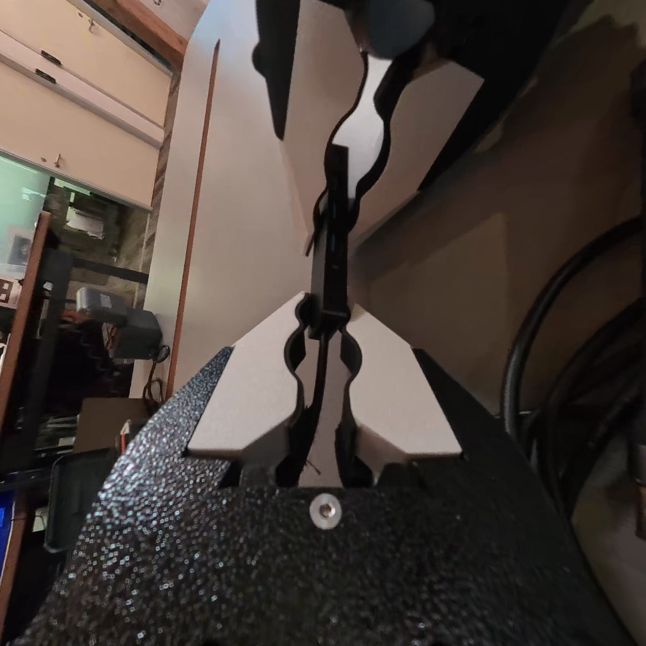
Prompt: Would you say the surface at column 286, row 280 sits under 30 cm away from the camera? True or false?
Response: True

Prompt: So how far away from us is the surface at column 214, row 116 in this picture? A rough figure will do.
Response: 37 cm

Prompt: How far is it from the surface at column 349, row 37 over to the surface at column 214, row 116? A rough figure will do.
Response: 38 cm

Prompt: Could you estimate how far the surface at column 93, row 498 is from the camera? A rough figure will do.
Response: 24 cm

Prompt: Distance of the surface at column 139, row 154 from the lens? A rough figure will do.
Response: 351 cm

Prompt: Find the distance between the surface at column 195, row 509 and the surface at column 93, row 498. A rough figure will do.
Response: 28 cm

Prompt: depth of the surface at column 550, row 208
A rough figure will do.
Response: 10 cm

